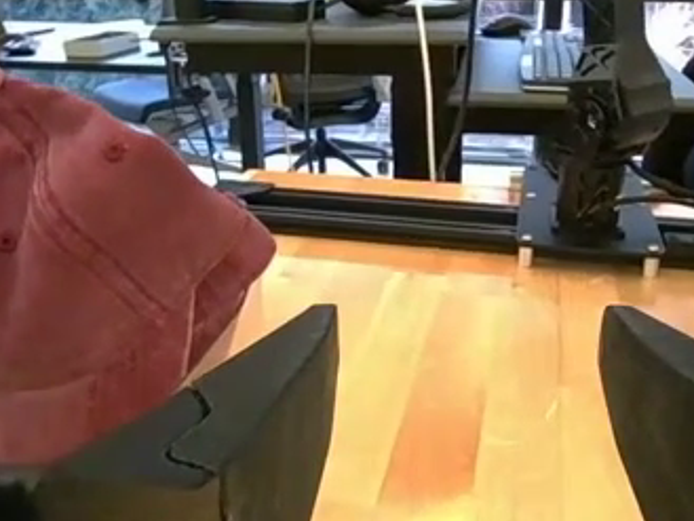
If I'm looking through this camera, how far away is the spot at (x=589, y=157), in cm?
approx. 56.2 centimeters
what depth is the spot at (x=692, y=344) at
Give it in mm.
approx. 86 millimeters
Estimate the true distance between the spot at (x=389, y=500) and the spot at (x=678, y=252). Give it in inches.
approx. 14.6 inches
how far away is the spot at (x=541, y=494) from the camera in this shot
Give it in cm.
approx. 35.7 centimeters
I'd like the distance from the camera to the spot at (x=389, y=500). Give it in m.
approx. 0.360 meters
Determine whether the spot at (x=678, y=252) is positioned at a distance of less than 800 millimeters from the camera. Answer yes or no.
yes
